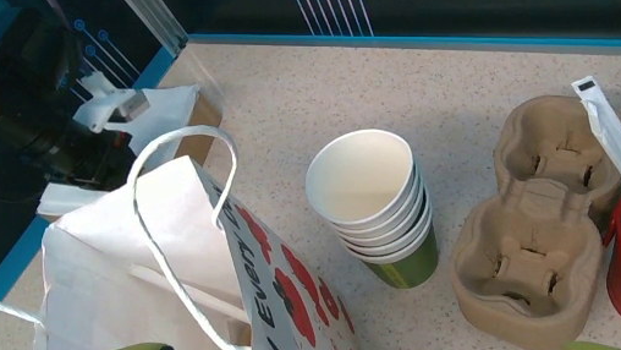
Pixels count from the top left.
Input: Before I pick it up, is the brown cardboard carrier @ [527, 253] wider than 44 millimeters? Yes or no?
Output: Yes
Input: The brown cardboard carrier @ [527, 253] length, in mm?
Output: close to 218 millimeters
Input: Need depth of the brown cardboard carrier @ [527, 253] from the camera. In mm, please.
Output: It's 407 millimeters away.
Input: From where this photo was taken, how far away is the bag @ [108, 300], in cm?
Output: About 33.7 centimeters.
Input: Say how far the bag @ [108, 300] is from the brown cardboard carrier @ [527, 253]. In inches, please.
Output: About 13.0 inches apart.
